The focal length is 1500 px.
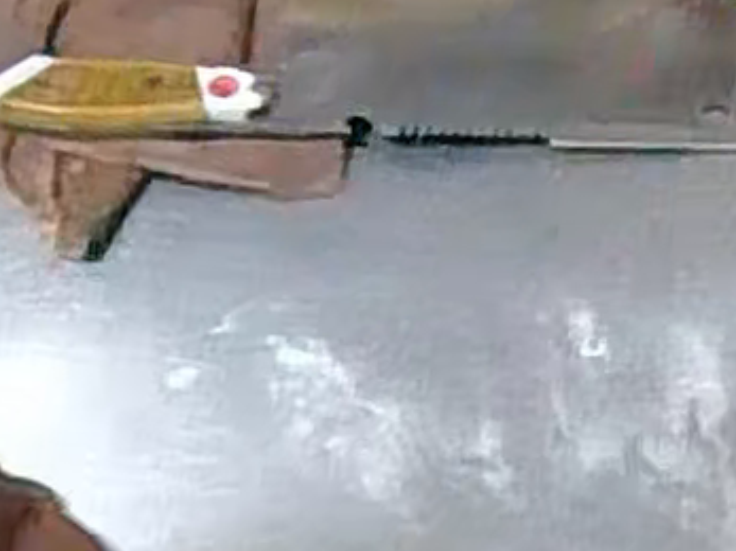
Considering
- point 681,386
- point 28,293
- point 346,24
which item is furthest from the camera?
point 346,24

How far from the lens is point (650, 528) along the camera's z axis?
0.507 meters

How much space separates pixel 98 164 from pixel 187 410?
116 millimetres

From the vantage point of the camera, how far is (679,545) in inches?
19.76

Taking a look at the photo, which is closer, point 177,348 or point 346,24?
point 177,348

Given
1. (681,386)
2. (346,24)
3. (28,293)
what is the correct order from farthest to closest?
1. (346,24)
2. (28,293)
3. (681,386)

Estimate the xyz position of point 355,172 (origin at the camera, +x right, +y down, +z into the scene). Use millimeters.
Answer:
(-5, -42, 612)

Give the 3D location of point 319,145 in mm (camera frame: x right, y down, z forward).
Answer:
(-20, -53, 614)

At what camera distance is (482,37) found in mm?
638

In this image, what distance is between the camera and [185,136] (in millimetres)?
614

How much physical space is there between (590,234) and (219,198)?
0.149m

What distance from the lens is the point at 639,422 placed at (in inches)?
20.80

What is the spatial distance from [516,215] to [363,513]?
0.137 m

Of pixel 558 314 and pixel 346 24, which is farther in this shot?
pixel 346 24

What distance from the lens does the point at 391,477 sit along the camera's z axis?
1.747 ft

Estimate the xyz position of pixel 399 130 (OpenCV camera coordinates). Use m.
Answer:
(0.013, -0.060, 0.616)

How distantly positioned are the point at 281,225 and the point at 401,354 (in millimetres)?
81

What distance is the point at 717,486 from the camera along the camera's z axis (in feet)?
1.683

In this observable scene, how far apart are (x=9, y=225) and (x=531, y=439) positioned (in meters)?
0.223

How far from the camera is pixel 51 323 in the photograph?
582mm

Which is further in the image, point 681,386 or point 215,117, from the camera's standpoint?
point 215,117

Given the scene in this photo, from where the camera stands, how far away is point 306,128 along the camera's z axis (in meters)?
0.617

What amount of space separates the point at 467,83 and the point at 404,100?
2.8 cm
